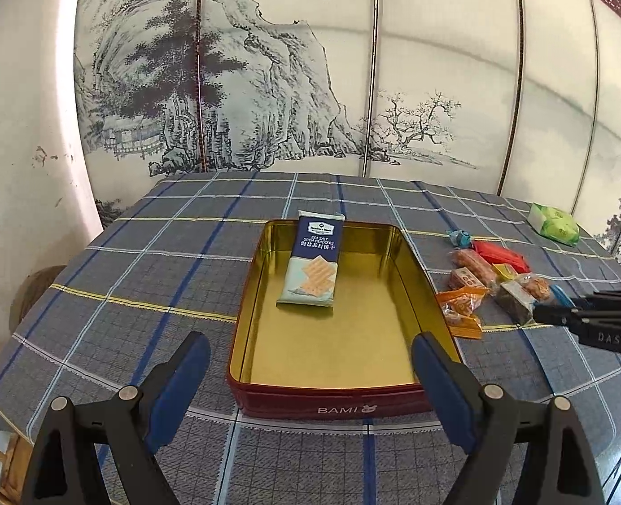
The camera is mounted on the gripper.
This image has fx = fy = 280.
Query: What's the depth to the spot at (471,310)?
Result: 0.261 meters
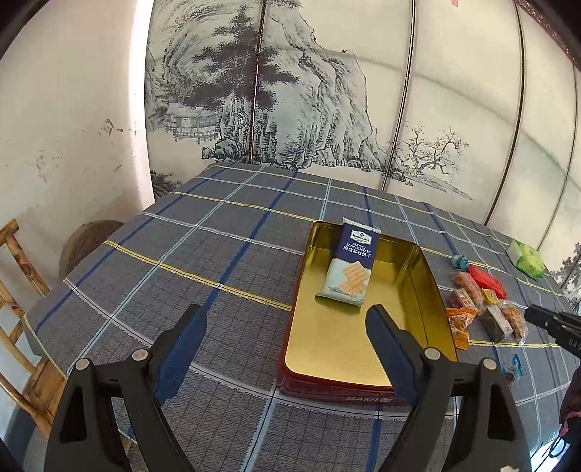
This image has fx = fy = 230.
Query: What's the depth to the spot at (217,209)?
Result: 0.441 meters
